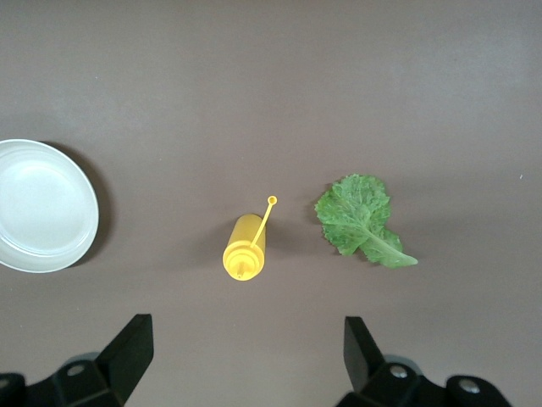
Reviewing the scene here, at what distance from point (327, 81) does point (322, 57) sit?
0.03 m

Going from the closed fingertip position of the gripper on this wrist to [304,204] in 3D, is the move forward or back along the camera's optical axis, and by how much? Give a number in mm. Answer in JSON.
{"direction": "forward", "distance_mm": 343}

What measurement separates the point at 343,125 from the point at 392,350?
1.277ft

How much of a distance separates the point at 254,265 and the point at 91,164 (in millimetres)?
308

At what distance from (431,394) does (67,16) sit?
0.57 m

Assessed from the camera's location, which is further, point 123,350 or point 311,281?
point 311,281

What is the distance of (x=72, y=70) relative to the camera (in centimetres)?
46.0

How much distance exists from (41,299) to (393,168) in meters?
0.60

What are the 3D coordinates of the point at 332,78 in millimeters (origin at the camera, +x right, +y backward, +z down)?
(85, -469, -181)

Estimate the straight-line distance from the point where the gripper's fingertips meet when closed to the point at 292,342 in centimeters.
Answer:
42.9

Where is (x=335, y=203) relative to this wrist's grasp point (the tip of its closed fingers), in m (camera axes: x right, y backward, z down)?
(0.105, -0.328, -0.061)

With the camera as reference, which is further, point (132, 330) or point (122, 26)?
point (122, 26)

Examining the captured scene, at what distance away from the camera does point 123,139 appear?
0.48 meters

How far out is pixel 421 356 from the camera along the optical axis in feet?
1.85

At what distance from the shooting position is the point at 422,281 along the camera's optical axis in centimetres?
53.6

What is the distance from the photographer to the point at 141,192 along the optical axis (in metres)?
0.50

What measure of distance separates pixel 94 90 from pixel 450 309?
0.66 meters

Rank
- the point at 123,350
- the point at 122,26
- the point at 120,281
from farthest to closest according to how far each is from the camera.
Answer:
1. the point at 120,281
2. the point at 122,26
3. the point at 123,350

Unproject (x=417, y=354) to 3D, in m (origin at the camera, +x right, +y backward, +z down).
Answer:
(0.251, -0.563, 0.260)

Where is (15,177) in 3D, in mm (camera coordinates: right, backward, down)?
(-382, -481, -40)

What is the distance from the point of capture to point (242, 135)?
48.3 cm

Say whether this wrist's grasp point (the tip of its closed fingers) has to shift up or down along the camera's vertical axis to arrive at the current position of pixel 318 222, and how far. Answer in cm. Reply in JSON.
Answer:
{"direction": "up", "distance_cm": 3.2}

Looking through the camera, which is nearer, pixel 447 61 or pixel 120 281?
pixel 447 61

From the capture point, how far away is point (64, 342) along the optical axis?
54.6cm

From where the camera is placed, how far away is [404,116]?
1.579 ft

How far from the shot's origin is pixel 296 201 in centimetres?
50.5

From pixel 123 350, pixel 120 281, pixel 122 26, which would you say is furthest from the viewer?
pixel 120 281
